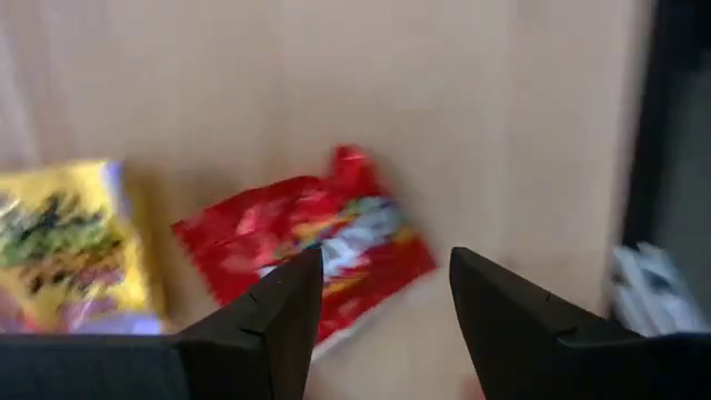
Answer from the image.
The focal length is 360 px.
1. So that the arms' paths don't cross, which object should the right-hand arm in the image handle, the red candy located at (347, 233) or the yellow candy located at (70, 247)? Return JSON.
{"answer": "the red candy"}
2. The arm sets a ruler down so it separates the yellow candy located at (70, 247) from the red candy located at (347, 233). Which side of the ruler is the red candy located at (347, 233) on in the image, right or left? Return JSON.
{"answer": "right"}
